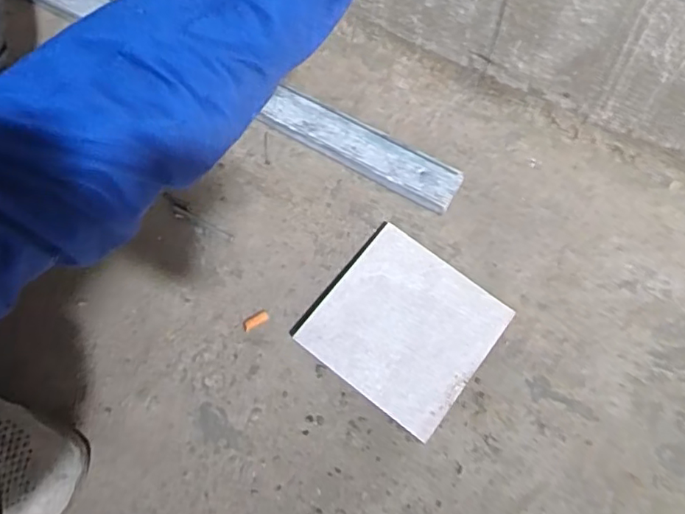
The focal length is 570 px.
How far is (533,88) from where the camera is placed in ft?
1.93

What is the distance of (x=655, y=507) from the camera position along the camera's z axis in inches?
19.41

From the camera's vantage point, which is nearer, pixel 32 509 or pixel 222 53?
pixel 222 53

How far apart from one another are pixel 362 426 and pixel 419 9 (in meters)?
0.42

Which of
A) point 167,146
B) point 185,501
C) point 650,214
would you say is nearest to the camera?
point 167,146

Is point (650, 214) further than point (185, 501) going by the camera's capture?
Yes

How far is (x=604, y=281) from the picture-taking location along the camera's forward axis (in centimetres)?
55.9

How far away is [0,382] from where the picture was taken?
503mm

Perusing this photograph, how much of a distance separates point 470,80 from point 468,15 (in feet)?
0.27

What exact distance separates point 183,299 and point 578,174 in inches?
16.89

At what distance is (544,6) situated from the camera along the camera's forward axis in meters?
0.50

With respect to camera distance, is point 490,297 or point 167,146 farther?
point 490,297

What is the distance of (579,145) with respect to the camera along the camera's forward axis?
0.61 metres

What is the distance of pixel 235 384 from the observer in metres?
0.54

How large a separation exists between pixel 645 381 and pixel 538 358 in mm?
98

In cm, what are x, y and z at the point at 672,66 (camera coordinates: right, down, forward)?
(28.1, -16.2, 48.1)

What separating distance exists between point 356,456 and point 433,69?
42.0cm

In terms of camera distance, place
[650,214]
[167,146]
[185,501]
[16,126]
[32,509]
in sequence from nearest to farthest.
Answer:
[16,126] → [167,146] → [32,509] → [185,501] → [650,214]

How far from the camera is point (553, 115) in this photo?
60.3 centimetres

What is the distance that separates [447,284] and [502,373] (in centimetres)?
9.8

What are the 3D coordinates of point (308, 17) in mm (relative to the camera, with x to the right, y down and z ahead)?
(-20, -140, 329)

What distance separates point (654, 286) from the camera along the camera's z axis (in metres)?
0.56

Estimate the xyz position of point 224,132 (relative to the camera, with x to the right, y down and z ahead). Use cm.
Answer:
(-6.7, -7.0, 31.8)
